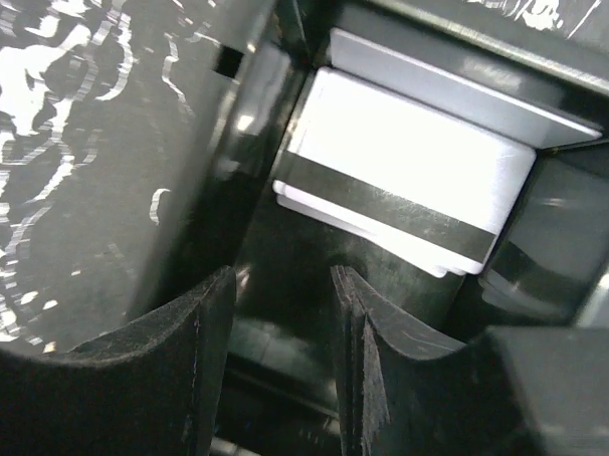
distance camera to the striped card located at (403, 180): 15.9 cm
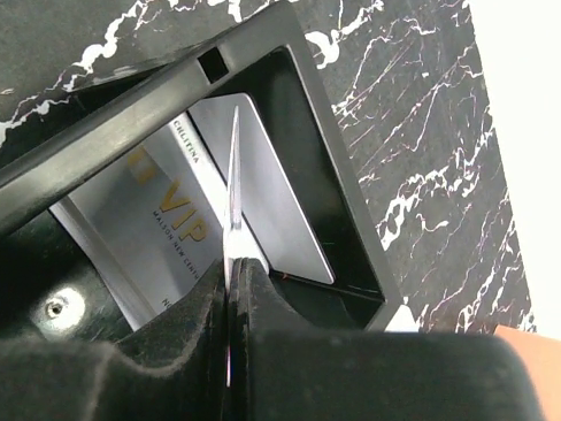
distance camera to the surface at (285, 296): 18.9 cm
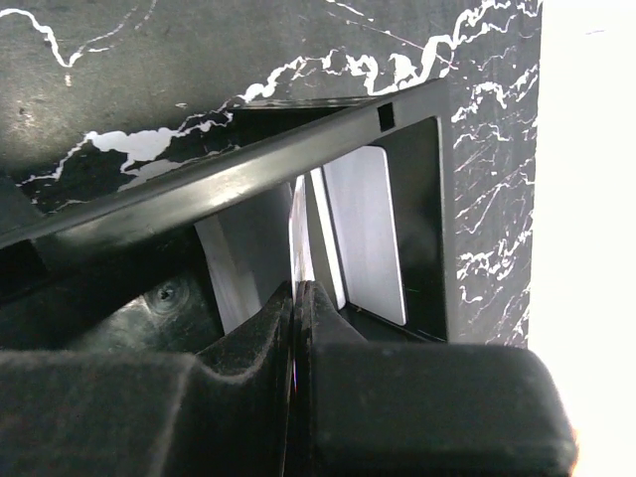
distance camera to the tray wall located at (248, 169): 8.2 cm
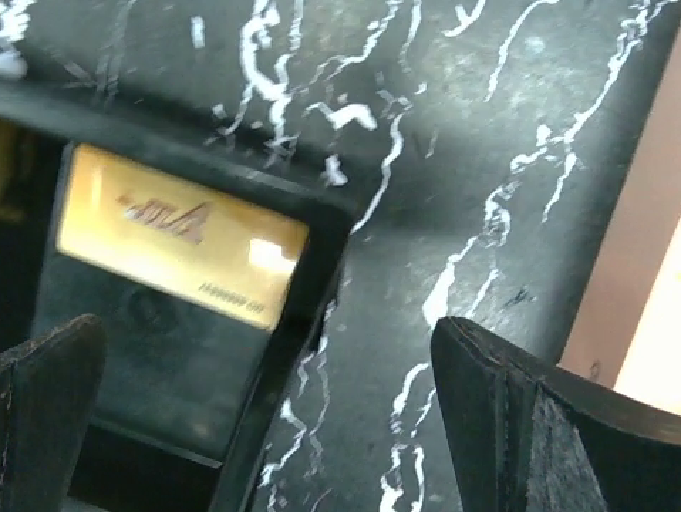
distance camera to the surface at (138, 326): 23.2 cm
